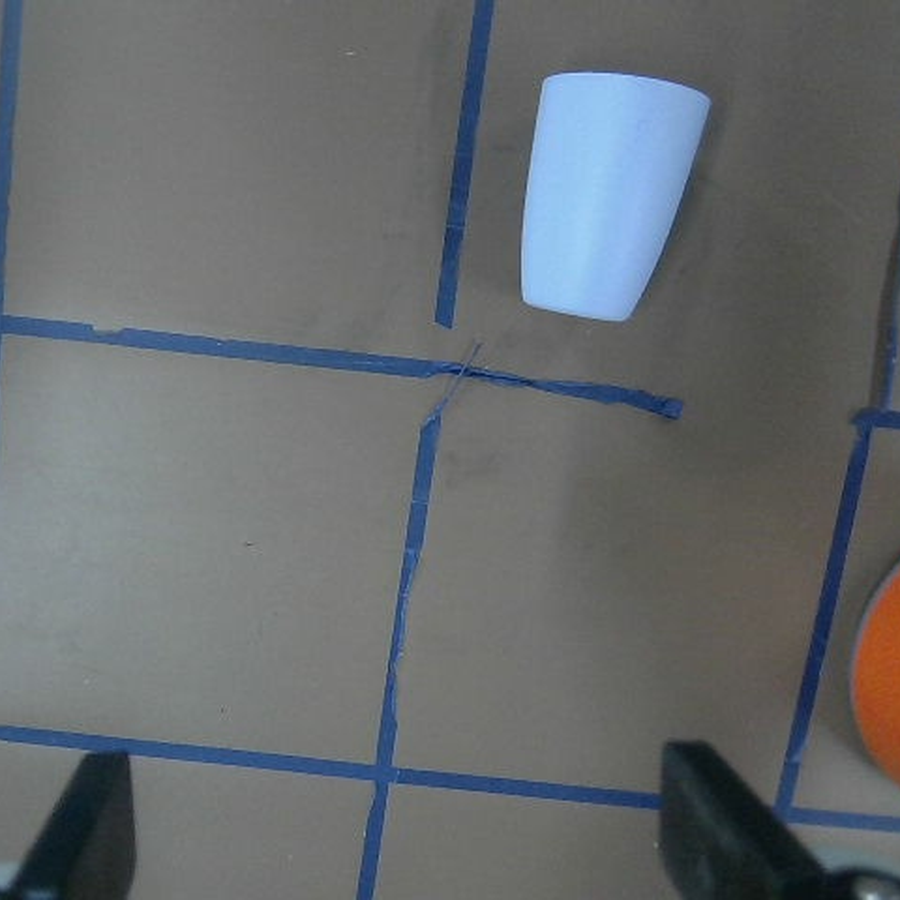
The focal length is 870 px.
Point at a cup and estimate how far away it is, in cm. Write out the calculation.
Location: (615, 135)
Opposite edges: (582, 316), (630, 75)
Apparent size = √((630 − 582)² + (316 − 75)²) = 246 px
Actual size ≈ 10.8 cm
Depth = focal length × actual size / apparent size = 870 × 10.8 / 246 = 38.2 cm
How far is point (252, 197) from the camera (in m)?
0.46
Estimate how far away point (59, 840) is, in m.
0.12
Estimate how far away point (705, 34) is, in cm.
44.7
